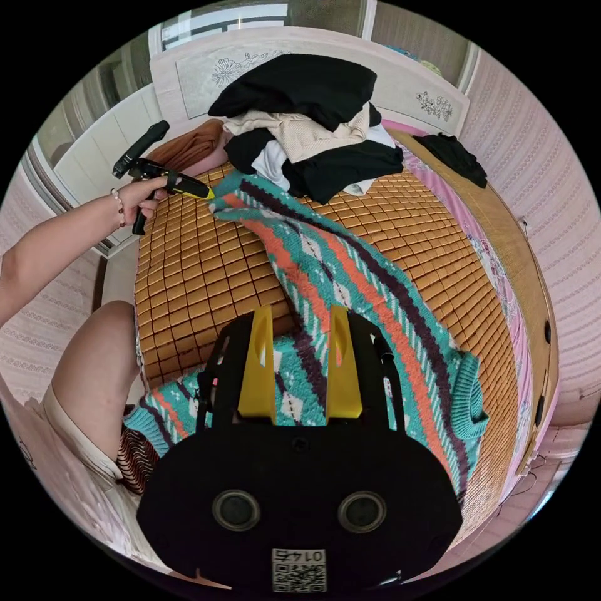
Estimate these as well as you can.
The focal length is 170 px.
* **estimated 3D distance, the surface at column 315, row 152 to the surface at column 251, row 236 (inches):** 7.7
* **camera depth of the surface at column 266, row 152 (inches):** 9.8
* **distance the surface at column 373, row 444 to the surface at column 193, row 442 (inches):** 2.3
* **sensor-to-surface at column 193, row 442 distance (inches):** 1.6
